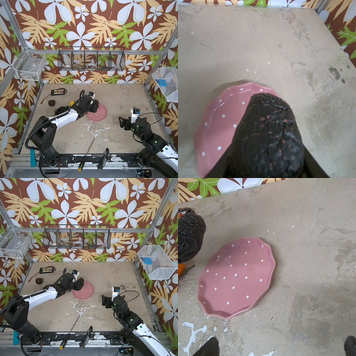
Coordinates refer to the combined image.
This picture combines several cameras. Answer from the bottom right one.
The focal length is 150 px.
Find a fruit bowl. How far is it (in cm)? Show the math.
Pixel: (235, 278)
Opposite edges: (197, 295), (274, 259)
Apparent size = √((274 - 197)² + (295 - 259)²) = 85 px
Physical size ≈ 19.4 cm
Distance = focal length × physical size / apparent size = 150 × 19.4 / 85 = 34.2 cm
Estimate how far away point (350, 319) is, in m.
0.247
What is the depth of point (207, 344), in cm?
8.7
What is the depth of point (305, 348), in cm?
24.5
